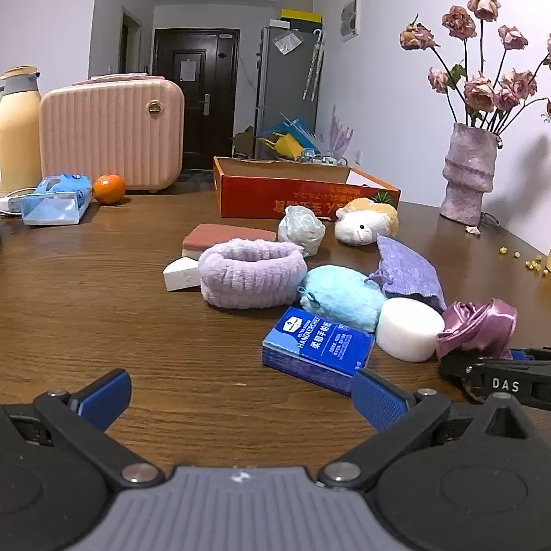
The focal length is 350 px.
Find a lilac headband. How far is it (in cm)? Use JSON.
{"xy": [251, 274], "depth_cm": 29.1}
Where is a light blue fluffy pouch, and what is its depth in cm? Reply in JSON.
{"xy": [342, 293], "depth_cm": 29.6}
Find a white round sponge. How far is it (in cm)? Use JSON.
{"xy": [409, 330], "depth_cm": 25.7}
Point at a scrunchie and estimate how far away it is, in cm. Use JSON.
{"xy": [480, 320], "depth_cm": 19.8}
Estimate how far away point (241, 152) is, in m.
4.394
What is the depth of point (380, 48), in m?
1.508
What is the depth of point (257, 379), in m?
0.245
